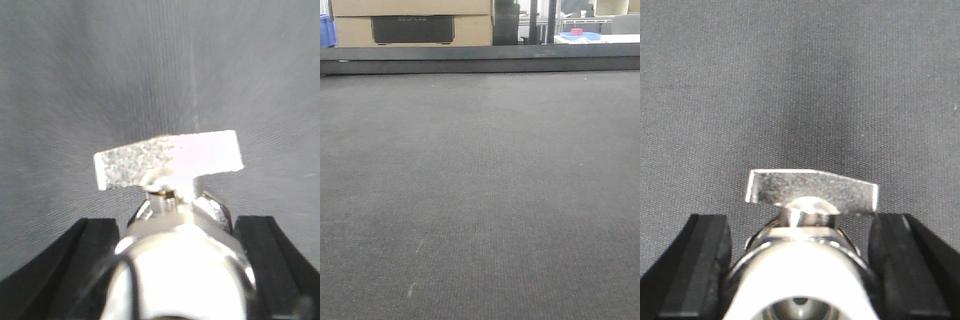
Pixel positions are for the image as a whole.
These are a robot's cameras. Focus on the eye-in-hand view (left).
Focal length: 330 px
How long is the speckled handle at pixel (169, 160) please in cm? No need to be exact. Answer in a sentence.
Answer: I'd say 5 centimeters.
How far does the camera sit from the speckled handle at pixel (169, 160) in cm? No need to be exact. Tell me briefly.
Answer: Depth: 10 centimeters.
